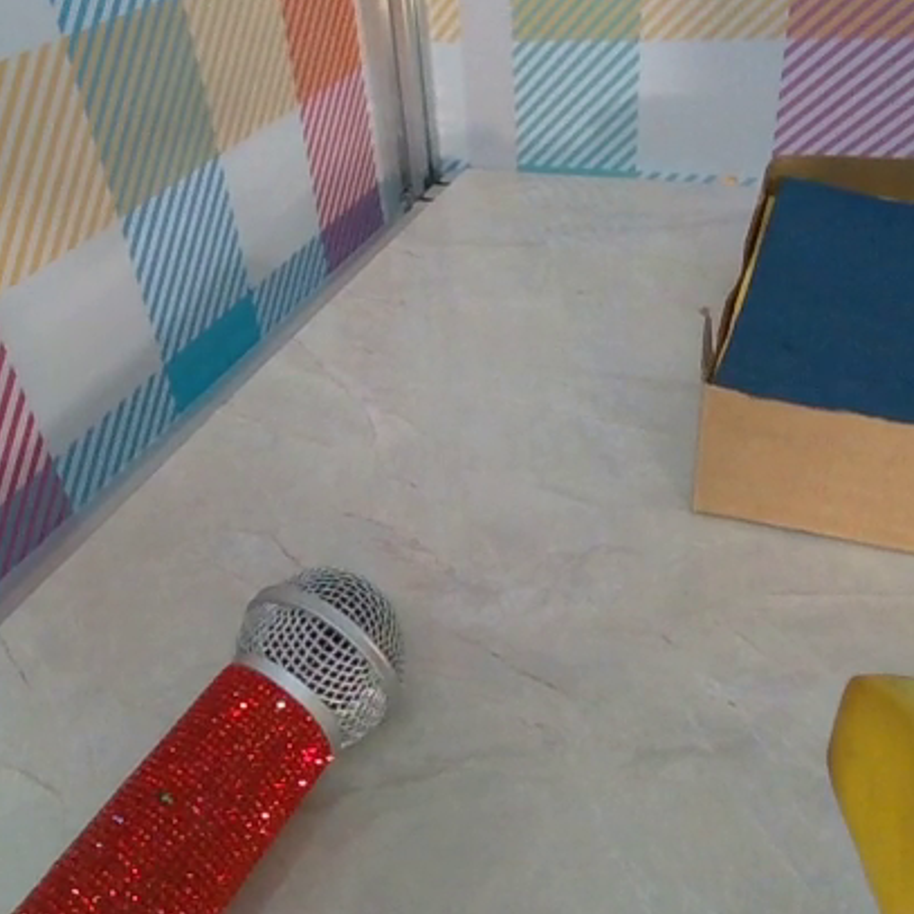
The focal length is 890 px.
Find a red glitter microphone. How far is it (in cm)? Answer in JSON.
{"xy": [225, 784], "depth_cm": 21.7}
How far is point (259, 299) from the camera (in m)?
0.562
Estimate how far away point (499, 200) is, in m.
0.577
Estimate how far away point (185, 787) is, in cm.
21.4
